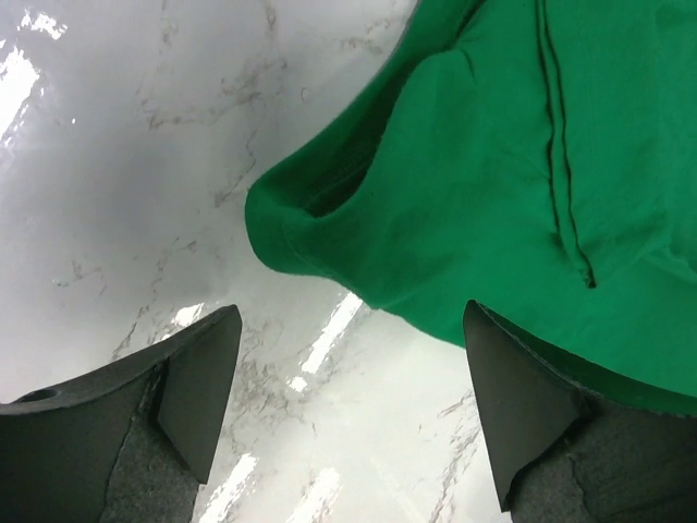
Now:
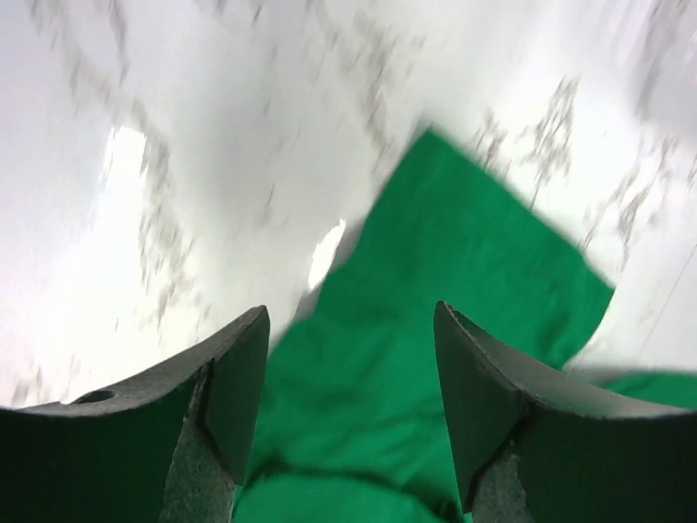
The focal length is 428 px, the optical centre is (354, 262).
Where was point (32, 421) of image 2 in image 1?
on the gripper
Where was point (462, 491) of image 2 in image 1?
on the gripper
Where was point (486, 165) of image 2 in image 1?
out of view
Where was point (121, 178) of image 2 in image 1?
out of view
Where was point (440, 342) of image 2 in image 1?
on the gripper
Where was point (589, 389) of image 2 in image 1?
on the gripper
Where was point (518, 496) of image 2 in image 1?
on the gripper
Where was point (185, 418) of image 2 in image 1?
on the gripper
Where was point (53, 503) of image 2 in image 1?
on the gripper
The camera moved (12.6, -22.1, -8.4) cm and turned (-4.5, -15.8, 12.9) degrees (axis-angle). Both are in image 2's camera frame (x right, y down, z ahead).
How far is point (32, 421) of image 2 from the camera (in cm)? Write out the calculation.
Match in image 1: it moves with the camera, so can't triangulate
Depth by eye ≈ 4.2 cm
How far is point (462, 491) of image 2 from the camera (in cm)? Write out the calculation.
Match in image 1: it moves with the camera, so can't triangulate
Depth by eye ≈ 11.3 cm
